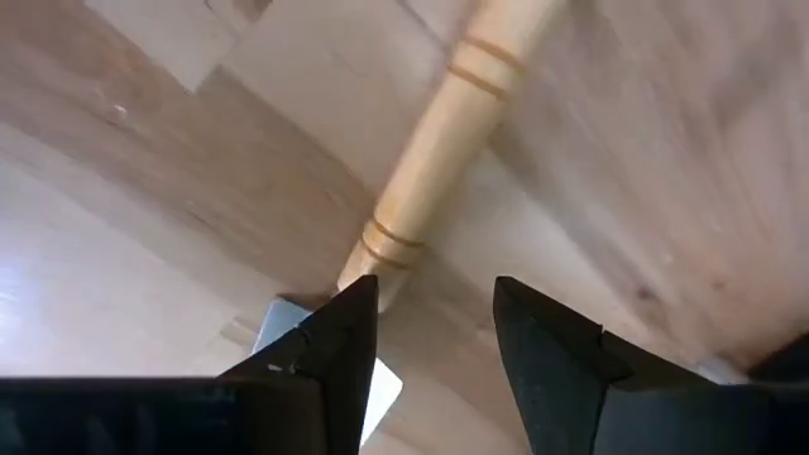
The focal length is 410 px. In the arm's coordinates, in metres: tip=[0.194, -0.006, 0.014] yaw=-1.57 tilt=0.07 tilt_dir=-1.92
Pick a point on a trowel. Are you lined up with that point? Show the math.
Trowel: at (436, 171)
Spot straight below the gripper: (434, 265)
Offset right in the picture: about -0.002 m
Offset up in the picture: about 0.032 m
Picture right, in the arm's axes = (cos(yaw), sin(yaw)) = (cos(-1.57), sin(-1.57)) = (0.001, -1.000)
Picture up, in the arm's axes = (-sin(yaw), cos(yaw)) = (1.000, 0.001)
Move = offset right * picture right + offset up * picture up = -0.002 * (0.001, -1.000) + 0.032 * (1.000, 0.001) = (0.032, 0.002) m
Target = tip + move = (0.194, -0.006) + (0.032, 0.002) = (0.226, -0.004) m
Distance to move = sqrt(0.032^2 + 0.002^2) = 0.032 m
Lined up (within 0.02 m)? 0.032 >= 0.02, so no
